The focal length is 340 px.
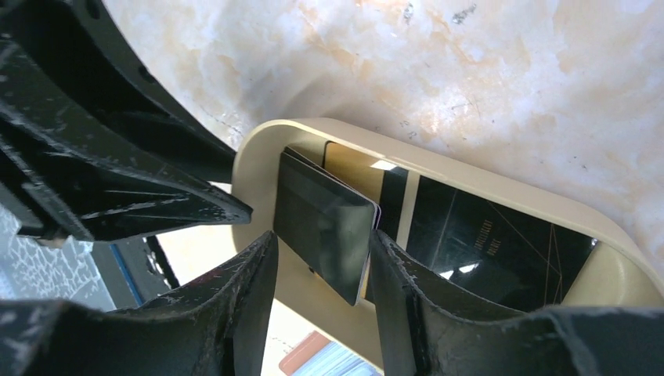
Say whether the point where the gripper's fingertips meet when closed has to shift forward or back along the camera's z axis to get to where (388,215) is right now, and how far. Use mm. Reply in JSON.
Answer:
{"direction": "forward", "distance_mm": 27}

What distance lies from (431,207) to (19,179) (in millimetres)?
180

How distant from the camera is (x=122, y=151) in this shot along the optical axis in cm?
14.0

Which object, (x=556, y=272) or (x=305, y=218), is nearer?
(x=556, y=272)

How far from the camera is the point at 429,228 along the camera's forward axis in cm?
16.7

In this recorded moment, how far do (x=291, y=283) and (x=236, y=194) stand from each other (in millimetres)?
59

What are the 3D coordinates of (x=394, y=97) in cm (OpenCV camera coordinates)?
(3.2, -4.7, 17.3)

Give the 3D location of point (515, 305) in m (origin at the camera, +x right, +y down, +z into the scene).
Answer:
(0.085, 0.054, 0.156)

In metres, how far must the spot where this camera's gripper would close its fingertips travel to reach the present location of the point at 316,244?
0.03

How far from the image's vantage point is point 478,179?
12.7cm

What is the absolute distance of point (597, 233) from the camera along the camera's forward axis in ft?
0.34

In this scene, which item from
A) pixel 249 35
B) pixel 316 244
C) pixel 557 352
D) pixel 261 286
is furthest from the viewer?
pixel 249 35

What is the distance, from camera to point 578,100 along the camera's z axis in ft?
0.44

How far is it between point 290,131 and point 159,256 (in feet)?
0.76

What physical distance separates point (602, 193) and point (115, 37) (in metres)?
0.22

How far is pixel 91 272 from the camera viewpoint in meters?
0.40

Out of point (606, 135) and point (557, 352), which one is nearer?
point (557, 352)

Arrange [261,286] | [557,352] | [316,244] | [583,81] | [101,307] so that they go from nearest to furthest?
[557,352] < [261,286] < [583,81] < [316,244] < [101,307]

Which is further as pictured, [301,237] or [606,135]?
[301,237]

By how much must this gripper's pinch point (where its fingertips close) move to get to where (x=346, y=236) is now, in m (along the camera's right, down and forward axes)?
(0.011, 0.001, 0.013)

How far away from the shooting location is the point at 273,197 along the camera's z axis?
0.21 m

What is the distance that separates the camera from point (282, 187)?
195 mm

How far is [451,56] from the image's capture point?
15.5cm

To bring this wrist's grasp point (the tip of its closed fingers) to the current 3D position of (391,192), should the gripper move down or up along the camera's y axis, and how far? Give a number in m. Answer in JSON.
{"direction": "up", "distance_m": 0.020}

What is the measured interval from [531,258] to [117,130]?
0.688 ft

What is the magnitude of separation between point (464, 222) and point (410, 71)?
77 millimetres

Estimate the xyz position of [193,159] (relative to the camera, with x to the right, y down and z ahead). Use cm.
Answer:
(-7.9, -1.8, 19.2)
